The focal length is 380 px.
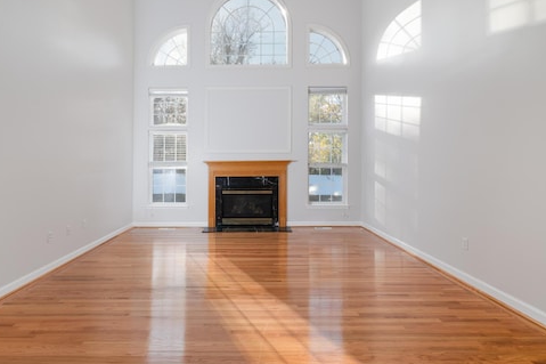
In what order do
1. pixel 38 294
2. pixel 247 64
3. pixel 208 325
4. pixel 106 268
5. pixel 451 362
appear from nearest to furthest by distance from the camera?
pixel 451 362
pixel 208 325
pixel 38 294
pixel 106 268
pixel 247 64

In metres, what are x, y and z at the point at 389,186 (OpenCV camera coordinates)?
(1.67, 0.06, 5.54)

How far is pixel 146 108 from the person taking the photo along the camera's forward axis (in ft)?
21.9

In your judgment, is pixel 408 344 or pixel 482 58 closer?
pixel 408 344

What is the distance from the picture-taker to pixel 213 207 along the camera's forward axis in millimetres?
6726

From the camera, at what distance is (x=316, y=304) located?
120 inches

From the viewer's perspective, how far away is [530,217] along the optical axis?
2.84 meters

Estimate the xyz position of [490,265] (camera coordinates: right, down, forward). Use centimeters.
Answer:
(184, 70, 329)

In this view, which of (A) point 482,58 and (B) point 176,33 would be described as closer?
(A) point 482,58

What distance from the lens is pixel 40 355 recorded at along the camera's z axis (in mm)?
2142

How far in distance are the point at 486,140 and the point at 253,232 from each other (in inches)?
156

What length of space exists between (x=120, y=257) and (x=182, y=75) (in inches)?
141

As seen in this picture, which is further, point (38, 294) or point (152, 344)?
point (38, 294)

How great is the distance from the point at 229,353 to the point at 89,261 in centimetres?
279

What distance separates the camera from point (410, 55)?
4776 mm

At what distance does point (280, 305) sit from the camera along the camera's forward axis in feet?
9.88

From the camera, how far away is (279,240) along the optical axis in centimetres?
575

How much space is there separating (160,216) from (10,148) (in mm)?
3651

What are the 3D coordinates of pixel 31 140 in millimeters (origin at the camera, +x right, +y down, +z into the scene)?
(-2284, -388, 3482)

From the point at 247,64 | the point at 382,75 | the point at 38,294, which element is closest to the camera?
the point at 38,294

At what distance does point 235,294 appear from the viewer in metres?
3.23

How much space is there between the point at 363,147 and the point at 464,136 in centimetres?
309

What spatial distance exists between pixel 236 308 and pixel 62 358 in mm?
1226
